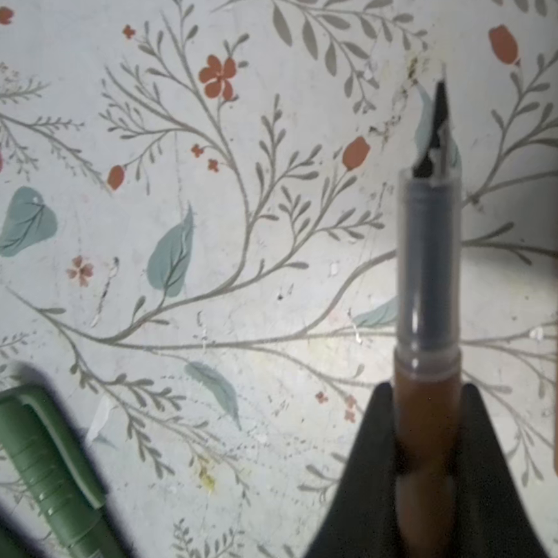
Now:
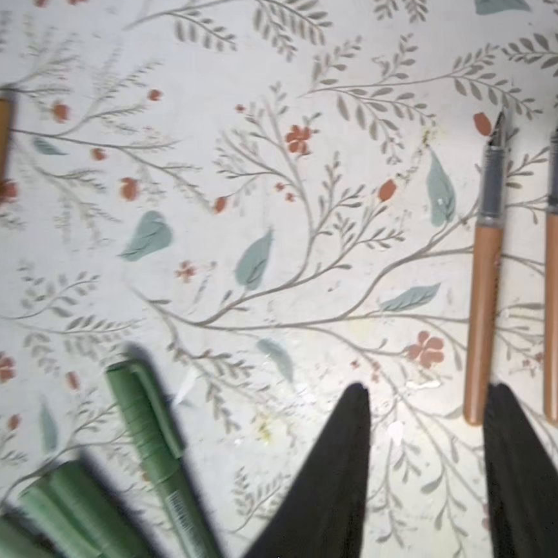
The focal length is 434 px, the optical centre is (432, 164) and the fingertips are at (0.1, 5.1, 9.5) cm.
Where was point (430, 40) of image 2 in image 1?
out of view
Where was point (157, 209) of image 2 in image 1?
[31, 185]
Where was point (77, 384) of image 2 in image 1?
out of view
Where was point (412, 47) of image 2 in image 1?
out of view
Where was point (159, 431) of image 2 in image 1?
[67, 477]
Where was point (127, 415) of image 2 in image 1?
[19, 462]
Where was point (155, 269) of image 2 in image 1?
[40, 268]
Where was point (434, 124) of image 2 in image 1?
[425, 46]
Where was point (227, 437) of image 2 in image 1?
[159, 483]
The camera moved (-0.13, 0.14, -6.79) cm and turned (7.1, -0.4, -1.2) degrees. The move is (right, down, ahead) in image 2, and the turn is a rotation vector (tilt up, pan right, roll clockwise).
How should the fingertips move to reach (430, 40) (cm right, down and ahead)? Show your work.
In image 1: out of view, so can't triangulate
Depth by eye ≈ 18.9 cm
Right of the camera ≈ -0.1 cm
Down from the camera ≈ -5.0 cm
From the fingertips = (right, down, depth) - fingertips = (-0.1, -5.0, 18.9) - (0.1, 5.1, 9.5) = (-0.2, -10.1, 9.4) cm
Between the fingers? no
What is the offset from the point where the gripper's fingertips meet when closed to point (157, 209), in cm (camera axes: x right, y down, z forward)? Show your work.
In image 1: (31, 185)
Lens distortion: small
Corrected for the turn = (31, 185) rotated by (-7.1, 0.4, 1.2) degrees = (31, 231)
Disparity in x = 31 - 157 = -126 px
Pixels from centre = 31 - 432 = -401 px
Depth = (focal length × move right - pixels from centre × move ahead) / disparity = (434 × (-0.13) - (-401) × (-6.79)) / (-126) = (-56.42 - 2722.79) / (-126) = -2779.21 / (-126) = 22.1 cm
Right of the camera = (x - centre x) × depth / focal length = (157 - 432) × 22.1 / 434 = -14.0 cm
Down from the camera = (y - centre y) × depth / focal length = (209 - 164) × 22.1 / 434 = 2.3 cm
From the fingertips = (right, down, depth) - fingertips = (-14.0, 2.3, 22.1) - (0.1, 5.1, 9.5) = (-14.1, -2.8, 12.6) cm
Between the fingers? no
